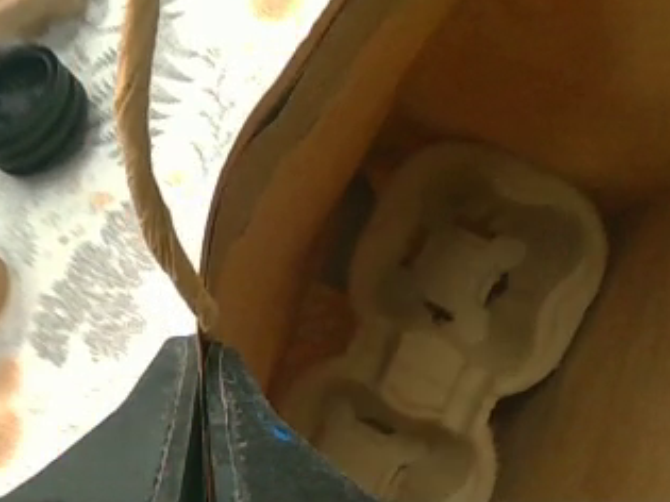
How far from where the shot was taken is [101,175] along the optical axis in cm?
58.9

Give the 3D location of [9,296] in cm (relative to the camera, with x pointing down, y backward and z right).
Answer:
(3.2, -56.7, -23.1)

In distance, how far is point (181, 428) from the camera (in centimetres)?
9.9

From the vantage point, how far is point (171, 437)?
0.096 meters

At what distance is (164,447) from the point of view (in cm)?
9.2

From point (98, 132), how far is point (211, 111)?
0.299 ft

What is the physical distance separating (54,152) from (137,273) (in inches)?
4.43

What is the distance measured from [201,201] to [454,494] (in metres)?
0.301

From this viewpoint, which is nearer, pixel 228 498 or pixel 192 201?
pixel 228 498

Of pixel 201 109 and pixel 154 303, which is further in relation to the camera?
pixel 201 109

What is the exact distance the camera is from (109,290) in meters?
0.549

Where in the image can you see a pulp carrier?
[462,298]

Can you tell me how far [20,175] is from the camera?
0.590 metres

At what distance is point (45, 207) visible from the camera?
592 millimetres

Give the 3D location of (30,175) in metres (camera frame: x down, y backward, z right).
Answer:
(-0.056, -0.592, -0.224)

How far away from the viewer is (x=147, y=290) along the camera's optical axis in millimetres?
541

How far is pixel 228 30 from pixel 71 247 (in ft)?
0.642

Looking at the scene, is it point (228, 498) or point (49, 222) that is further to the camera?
point (49, 222)
